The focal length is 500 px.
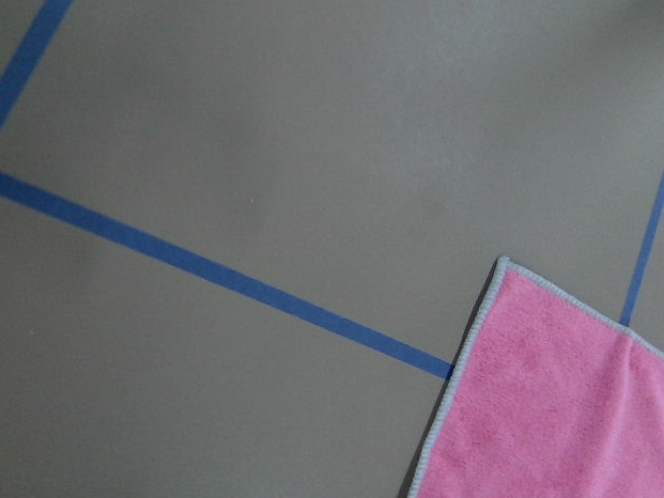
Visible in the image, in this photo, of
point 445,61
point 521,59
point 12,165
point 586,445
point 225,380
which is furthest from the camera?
point 586,445

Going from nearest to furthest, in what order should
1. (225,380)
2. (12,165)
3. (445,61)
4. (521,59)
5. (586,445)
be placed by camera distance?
(12,165) < (225,380) < (445,61) < (521,59) < (586,445)

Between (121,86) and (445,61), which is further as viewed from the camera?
(445,61)

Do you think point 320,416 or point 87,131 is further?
point 320,416

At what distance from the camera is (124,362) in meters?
0.232

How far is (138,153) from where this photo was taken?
234 mm

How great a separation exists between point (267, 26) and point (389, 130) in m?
0.086

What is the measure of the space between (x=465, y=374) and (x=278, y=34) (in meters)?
0.223

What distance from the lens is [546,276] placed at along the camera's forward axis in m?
0.330

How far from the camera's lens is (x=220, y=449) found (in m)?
0.250

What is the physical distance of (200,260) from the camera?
0.245 m

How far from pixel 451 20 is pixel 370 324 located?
0.188 meters

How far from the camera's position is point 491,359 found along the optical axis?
1.026 ft

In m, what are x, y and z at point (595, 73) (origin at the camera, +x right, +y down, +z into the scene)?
(0.182, -0.122, 0.344)

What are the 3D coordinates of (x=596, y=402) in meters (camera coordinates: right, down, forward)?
(0.184, 0.107, 0.347)

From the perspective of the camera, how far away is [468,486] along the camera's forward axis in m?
0.306

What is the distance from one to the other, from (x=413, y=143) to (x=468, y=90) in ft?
0.173

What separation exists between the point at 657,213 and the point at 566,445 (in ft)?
0.599

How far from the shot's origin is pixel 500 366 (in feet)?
1.034

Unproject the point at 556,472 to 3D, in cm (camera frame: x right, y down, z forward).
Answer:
(15.0, 15.0, 33.2)

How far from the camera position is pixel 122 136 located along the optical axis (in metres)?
0.231

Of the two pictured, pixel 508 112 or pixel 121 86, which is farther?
pixel 508 112

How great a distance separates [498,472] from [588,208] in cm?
18.6
